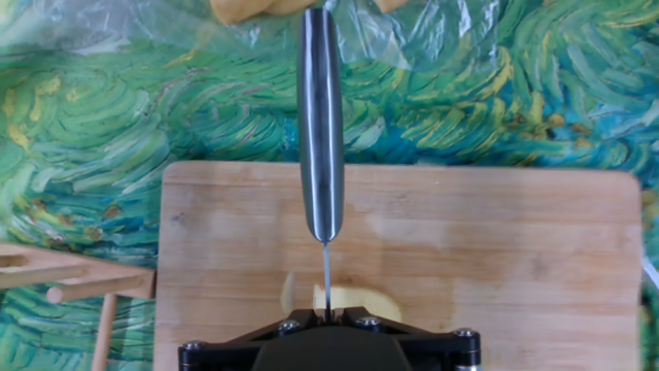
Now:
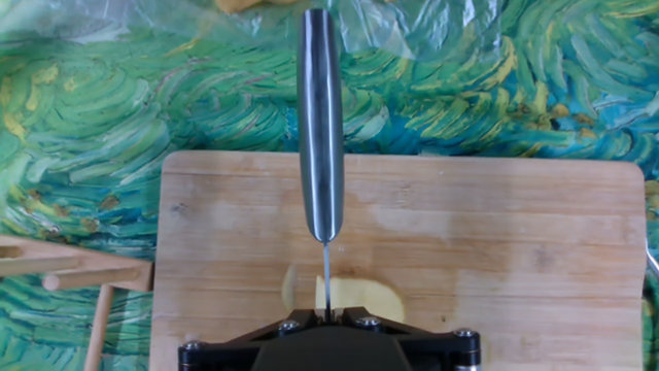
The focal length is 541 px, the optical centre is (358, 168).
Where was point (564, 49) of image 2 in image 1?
[560, 59]
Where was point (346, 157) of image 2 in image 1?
[343, 167]
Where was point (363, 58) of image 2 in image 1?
[360, 68]
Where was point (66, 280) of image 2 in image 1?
[69, 292]
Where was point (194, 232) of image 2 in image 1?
[194, 241]
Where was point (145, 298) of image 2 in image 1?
[148, 305]
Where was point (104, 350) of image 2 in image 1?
[110, 356]
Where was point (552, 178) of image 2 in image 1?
[547, 189]
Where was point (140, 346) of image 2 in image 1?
[144, 352]
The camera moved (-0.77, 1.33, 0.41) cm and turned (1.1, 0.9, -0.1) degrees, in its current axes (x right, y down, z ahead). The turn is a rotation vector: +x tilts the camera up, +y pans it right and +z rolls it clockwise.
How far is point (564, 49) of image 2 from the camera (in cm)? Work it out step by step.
Same point in image 1: (560, 59)
Lens distortion: too large to triangulate
Depth by eye ≈ 37.1 cm
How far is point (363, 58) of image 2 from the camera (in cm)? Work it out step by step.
Same point in image 1: (360, 68)
Lens distortion: small
Corrected for the turn = (360, 68) rotated by (-1.1, -0.9, 0.1) degrees = (352, 79)
Parallax in y = 79 - 58 = 21 px
Pixels from centre = 79 - 168 = -89 px
Depth = (focal length * move down - pixels from centre * move ahead) / parallax = (541 * 1.33 - (-89) * 0.41) / 21 = (719.53 - (-36.49)) / 21 = 756.02 / 21 = 36.0 cm
